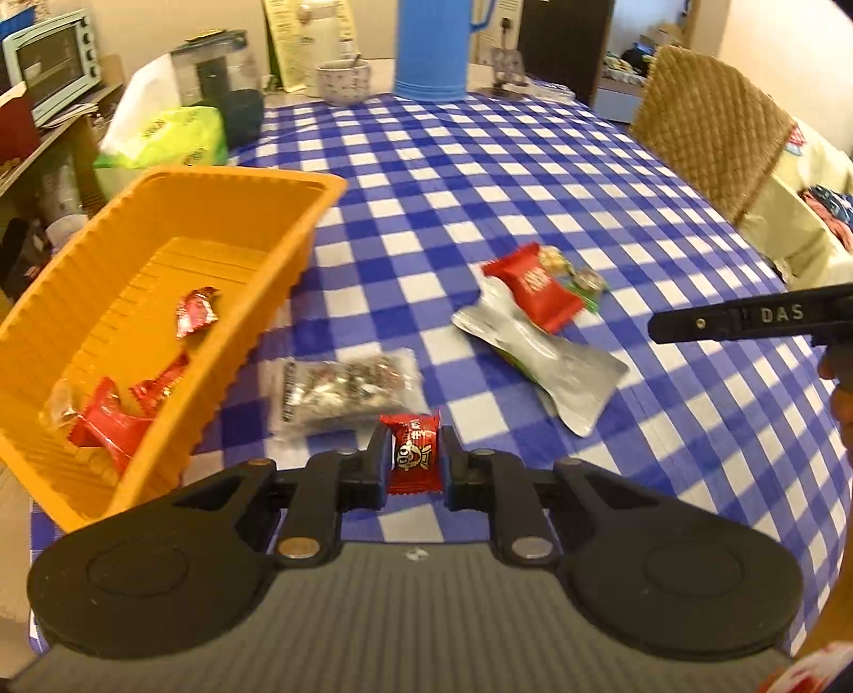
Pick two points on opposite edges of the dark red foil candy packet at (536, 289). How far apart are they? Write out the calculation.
Actual size ≈ 6.4 cm
Edges: (508, 255), (565, 324)
Size in the image = √((565 − 508)² + (324 − 255)²) = 89 px
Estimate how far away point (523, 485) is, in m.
0.08
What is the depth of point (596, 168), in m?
0.45
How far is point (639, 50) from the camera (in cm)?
260.6
